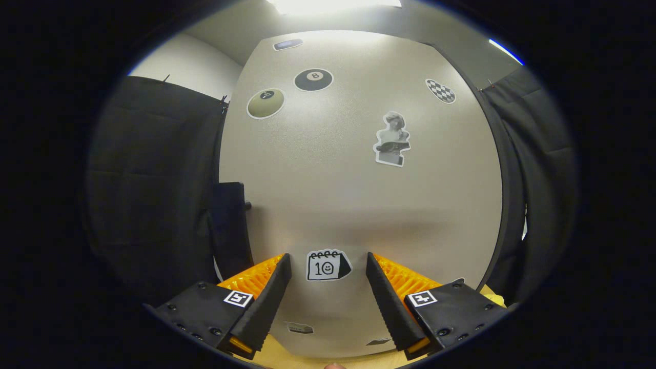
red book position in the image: not found
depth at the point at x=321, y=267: 147 mm
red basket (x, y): no red basket in view
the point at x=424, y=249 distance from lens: 141 mm
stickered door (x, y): x=359, y=205
